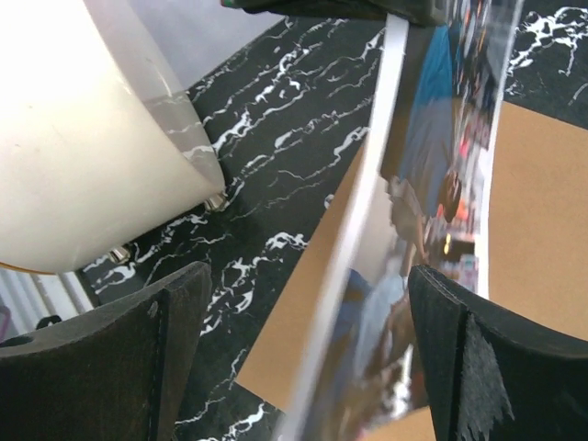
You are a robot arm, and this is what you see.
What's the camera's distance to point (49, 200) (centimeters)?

29.1 centimetres

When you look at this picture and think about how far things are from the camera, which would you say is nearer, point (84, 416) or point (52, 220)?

point (84, 416)

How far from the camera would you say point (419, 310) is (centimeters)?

12.9 centimetres

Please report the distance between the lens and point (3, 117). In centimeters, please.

26.3 centimetres

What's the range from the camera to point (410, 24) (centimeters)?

14.8 centimetres

